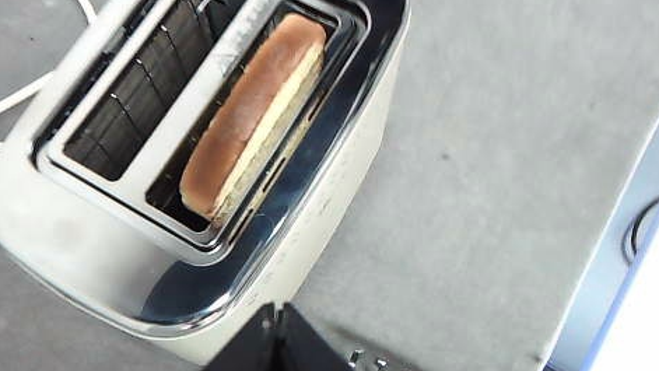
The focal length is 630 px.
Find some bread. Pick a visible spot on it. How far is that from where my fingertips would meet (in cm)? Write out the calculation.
Where the fingertips would meet: at (281, 348), depth: about 12.3 cm
Bread: at (253, 116), depth: about 27.6 cm
Ahead = object depth - fingertip depth = 27.6 - 12.3 = 15.3 cm
Right of the fingertips: about -1.1 cm
Down from the fingertips: about -6.4 cm
Distance = sqrt(ahead^2 + right^2 + down^2) = sqrt(15.3^2 + (-1.1)^2 + (-6.4)^2) = 16.6 cm
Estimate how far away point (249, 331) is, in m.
0.115
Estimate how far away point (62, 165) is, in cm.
32.5
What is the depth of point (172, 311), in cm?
30.0
